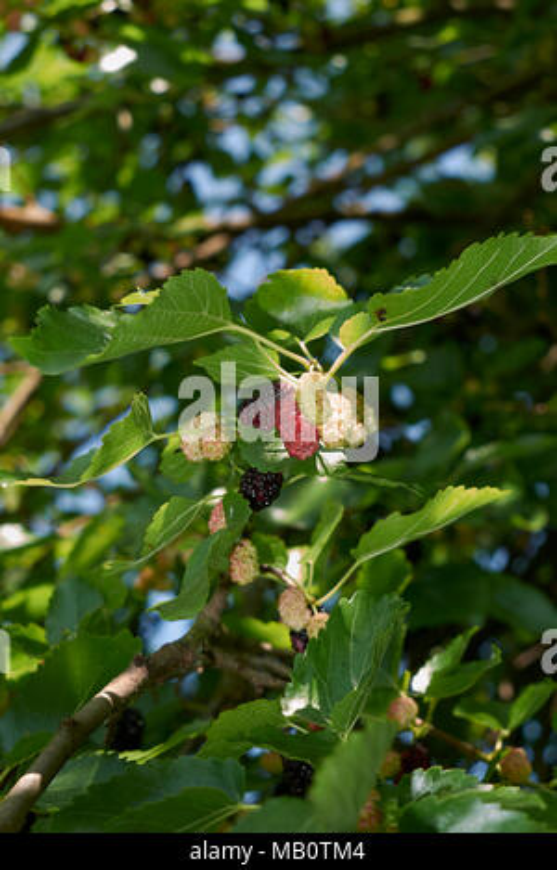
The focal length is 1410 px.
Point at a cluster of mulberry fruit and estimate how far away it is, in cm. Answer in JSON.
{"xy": [283, 422], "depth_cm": 40.0}
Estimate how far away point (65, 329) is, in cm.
40.7
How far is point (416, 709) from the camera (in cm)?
44.8
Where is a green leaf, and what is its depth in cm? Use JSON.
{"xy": [127, 331], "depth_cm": 37.8}
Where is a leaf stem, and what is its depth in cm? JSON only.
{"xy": [270, 344], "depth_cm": 40.2}
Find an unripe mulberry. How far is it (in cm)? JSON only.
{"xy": [344, 420], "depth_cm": 39.8}
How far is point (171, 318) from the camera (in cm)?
38.4
